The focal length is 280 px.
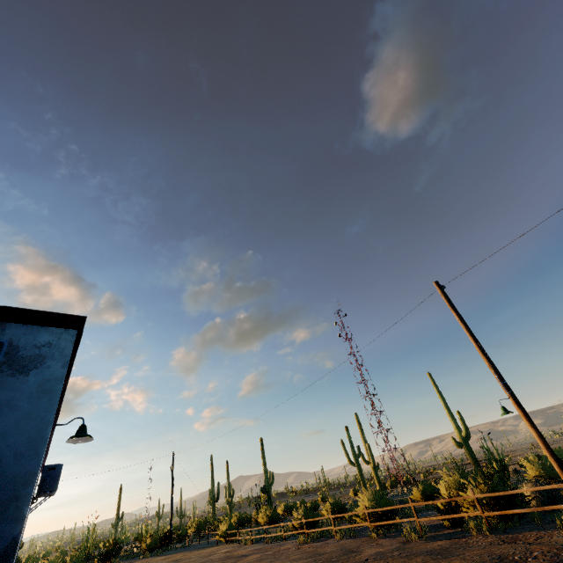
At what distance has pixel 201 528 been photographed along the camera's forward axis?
36.1 m

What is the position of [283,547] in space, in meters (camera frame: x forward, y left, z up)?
(14.52, -0.11, -13.73)

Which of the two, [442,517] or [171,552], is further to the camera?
[171,552]

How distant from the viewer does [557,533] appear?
6.93m

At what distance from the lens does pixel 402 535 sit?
1006 centimetres

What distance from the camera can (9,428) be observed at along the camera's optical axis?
13.0 feet

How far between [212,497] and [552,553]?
4462 cm

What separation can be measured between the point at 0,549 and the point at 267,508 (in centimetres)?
3667

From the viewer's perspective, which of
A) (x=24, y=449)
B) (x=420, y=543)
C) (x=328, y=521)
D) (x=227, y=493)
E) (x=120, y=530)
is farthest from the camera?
(x=120, y=530)

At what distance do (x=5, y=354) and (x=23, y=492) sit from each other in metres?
2.02

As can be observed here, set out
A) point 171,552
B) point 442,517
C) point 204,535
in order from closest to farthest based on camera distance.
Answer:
point 442,517 < point 171,552 < point 204,535

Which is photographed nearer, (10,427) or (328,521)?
(10,427)

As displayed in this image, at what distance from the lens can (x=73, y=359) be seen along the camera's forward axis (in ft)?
20.1

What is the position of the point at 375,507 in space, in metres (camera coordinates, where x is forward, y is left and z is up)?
(12.41, -4.13, -9.94)

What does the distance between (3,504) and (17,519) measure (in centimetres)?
26

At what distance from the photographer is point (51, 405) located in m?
4.37

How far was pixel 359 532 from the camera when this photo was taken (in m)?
14.8

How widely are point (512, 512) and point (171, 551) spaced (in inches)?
1269

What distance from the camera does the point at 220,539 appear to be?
23422 mm

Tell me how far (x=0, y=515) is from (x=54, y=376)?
1777 millimetres

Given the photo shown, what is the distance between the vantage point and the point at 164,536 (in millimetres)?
29922

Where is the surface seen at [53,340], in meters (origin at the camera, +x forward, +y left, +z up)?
(4.89, 3.97, -1.03)
